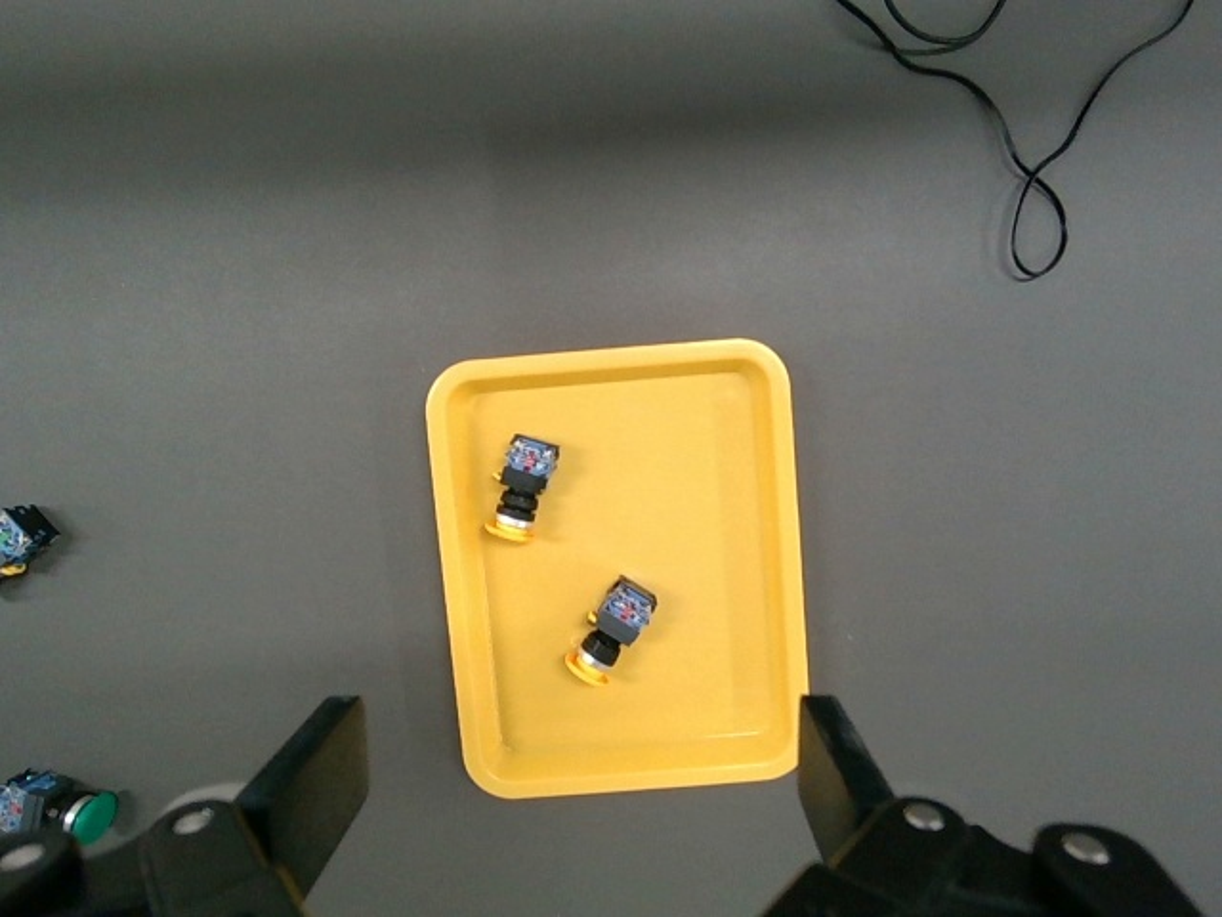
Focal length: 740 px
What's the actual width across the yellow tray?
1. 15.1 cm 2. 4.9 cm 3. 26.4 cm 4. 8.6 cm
3. 26.4 cm
